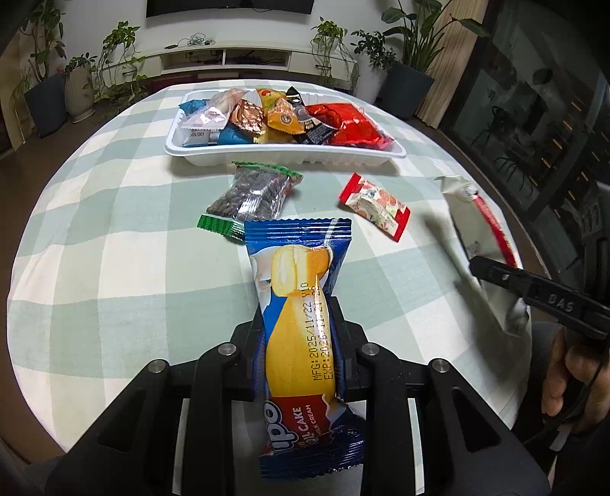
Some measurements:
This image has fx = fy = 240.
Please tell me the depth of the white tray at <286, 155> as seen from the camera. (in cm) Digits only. 22
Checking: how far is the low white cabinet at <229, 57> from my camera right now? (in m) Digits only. 1.37
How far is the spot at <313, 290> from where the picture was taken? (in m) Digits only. 0.10
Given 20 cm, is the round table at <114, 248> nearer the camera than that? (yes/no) yes
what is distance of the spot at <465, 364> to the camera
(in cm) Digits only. 14
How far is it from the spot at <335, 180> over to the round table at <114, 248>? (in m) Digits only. 0.21
